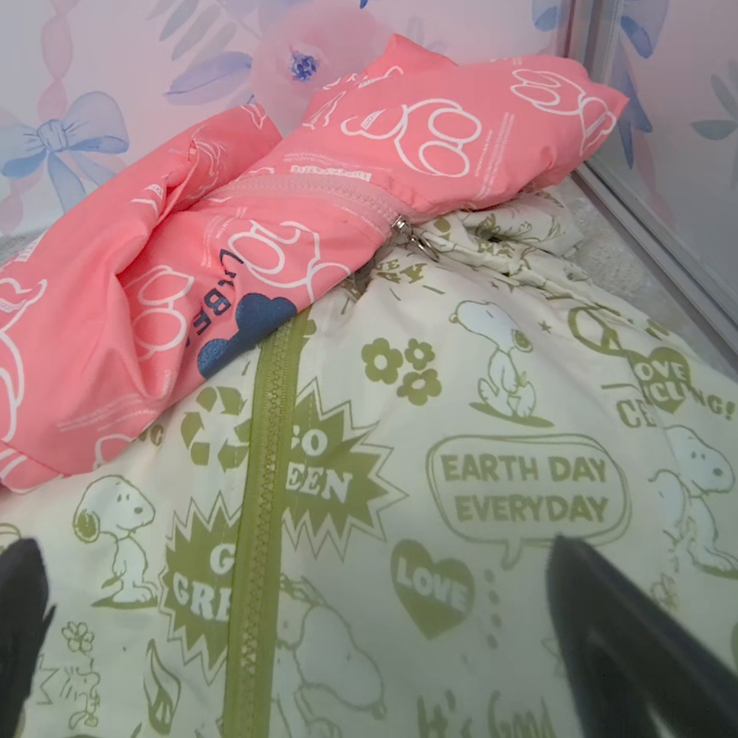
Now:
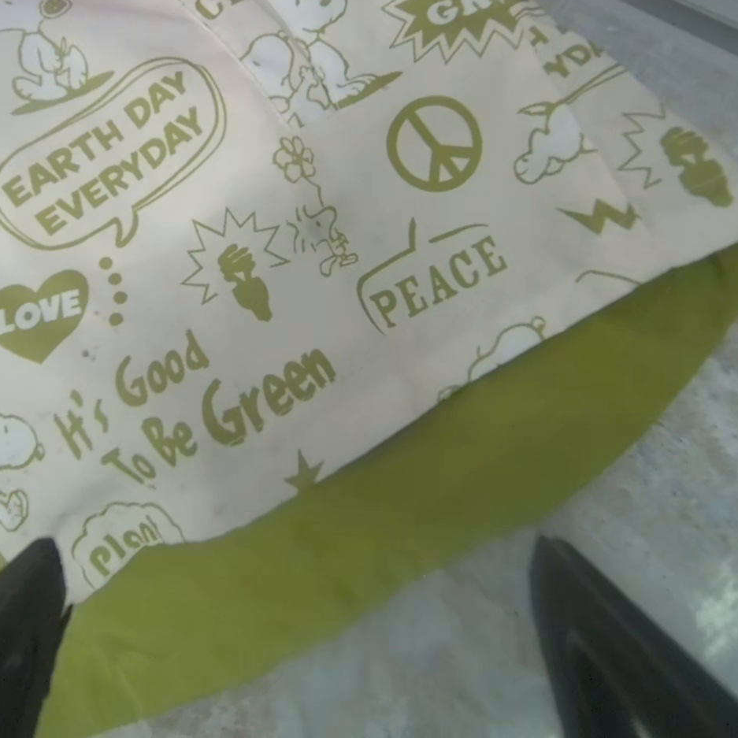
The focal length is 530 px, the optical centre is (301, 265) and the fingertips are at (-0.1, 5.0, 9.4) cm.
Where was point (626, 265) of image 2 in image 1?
out of view
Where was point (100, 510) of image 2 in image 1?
out of view
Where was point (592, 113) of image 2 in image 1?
out of view
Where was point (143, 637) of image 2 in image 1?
out of view
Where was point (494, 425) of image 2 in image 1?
out of view
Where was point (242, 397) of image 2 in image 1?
out of view
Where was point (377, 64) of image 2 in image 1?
out of view
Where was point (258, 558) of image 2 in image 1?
out of view
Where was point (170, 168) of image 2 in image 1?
[564, 530]
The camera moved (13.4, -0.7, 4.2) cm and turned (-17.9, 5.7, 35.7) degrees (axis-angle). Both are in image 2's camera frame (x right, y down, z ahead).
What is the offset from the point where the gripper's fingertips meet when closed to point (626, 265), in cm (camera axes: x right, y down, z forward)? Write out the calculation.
Match in image 1: out of view, so can't triangulate
Estimated depth ≈ 15.2 cm
Right of the camera = (x - centre x) · depth / focal length = (626 - 301) · 15.2 / 530 = 9.3 cm
Down from the camera = (y - centre y) · depth / focal length = (265 - 265) · 15.2 / 530 = 0.0 cm
From the fingertips = (right, down, depth) - fingertips = (9.3, 0.0, 15.2) - (-0.1, 5.0, 9.4) = (9.4, -5.0, 5.8) cm
Would the fingertips close on that exact spot? no
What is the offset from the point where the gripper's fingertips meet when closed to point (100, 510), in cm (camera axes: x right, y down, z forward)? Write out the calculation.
Match in image 1: out of view, so can't triangulate
Estimated depth ≈ 15.5 cm
Right of the camera ≈ -5.9 cm
Down from the camera ≈ 6.7 cm
From the fingertips = (right, down, depth) - fingertips = (-5.9, 6.7, 15.5) - (-0.1, 5.0, 9.4) = (-5.8, 1.7, 6.1) cm
Would the fingertips close on that exact spot? no
